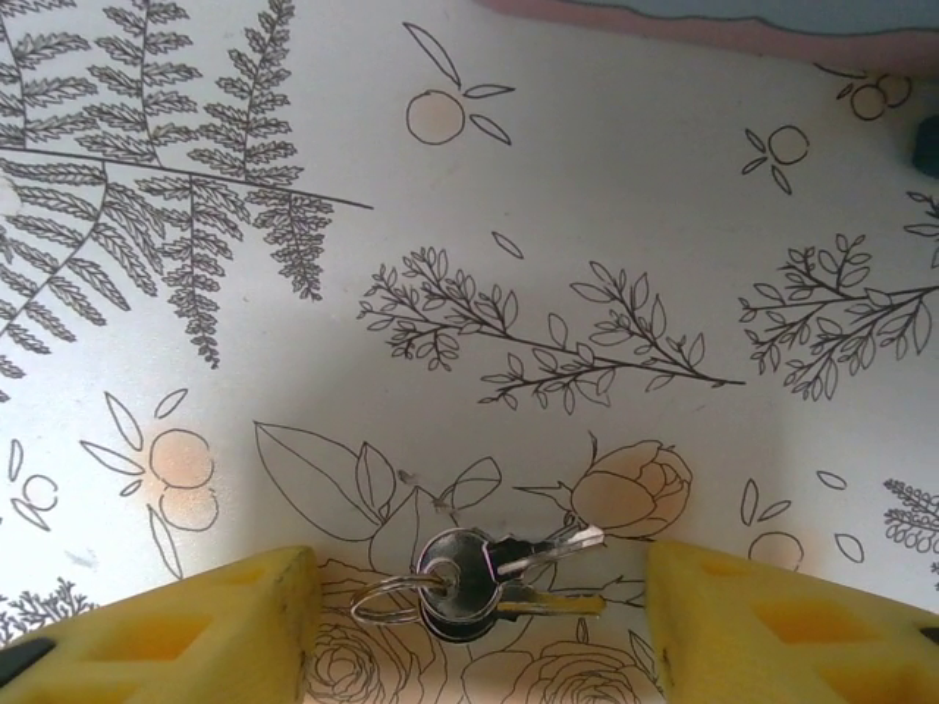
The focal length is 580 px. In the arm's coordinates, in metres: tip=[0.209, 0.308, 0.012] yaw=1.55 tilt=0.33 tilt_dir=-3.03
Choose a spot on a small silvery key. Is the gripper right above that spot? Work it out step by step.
Small silvery key: at (467, 583)
Spot straight below the gripper: (481, 569)
Error right in the picture ≈ -0.002 m
Error up in the picture ≈ -0.001 m
Picture right, in the arm's axes = (cos(yaw), sin(yaw)) = (cos(1.55), sin(1.55)) = (0.021, 1.000)
Picture up, in the arm's axes = (-sin(yaw), cos(yaw)) = (-1.000, 0.021)
Move = error right * picture right + error up * picture up = -0.002 * (0.021, 1.000) + (-0.001) * (-1.000, 0.021) = (0.001, -0.002) m
Target = tip + move = (0.209, 0.308) + (0.001, -0.002) = (0.210, 0.306) m
Distance to move = sqrt(0.001^2 + (-0.002)^2) = 0.002 m
Lined up (within 0.02 m)? 0.002 < 0.02, so yes
